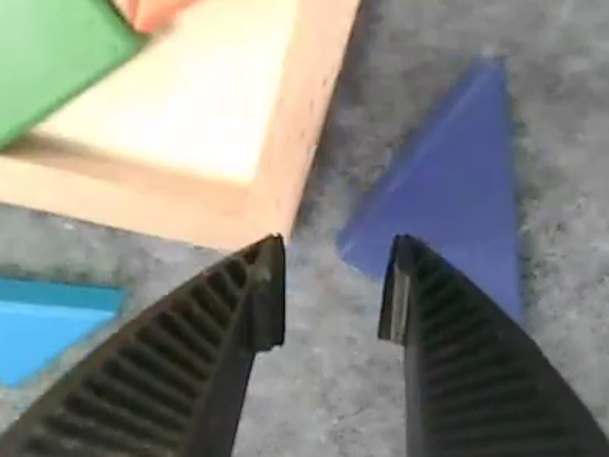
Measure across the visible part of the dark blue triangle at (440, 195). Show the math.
Real size ≈ 2.9 cm
Edges: (360, 201), (514, 190)
Size in the image = √((514 - 360)² + (201 - 190)²) = 154 px
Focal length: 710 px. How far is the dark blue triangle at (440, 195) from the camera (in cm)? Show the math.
Depth = focal length · real size / size in the image = 710 · 2.9 / 154 = 13.4 cm
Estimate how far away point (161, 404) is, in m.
0.087
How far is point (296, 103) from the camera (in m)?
0.122
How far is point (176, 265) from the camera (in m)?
0.147
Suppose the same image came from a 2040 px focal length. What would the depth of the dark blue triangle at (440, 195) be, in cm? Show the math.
Depth = focal length · real size / size in the image = 2040 · 2.9 / 154 = 38.4 cm
